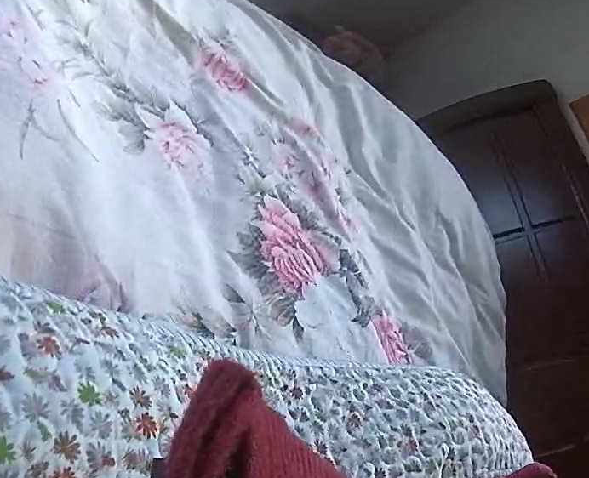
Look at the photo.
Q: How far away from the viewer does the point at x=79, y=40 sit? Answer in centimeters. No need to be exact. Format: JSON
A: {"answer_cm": 60}
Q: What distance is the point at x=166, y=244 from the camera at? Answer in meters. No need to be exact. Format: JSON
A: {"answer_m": 0.55}
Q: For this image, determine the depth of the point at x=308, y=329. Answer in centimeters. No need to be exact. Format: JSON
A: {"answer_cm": 64}
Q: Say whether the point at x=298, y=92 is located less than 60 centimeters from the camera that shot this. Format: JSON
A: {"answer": false}
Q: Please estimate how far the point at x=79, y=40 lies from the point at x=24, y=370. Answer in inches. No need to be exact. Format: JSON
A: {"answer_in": 21}
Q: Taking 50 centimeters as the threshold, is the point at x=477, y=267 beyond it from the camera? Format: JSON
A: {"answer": true}
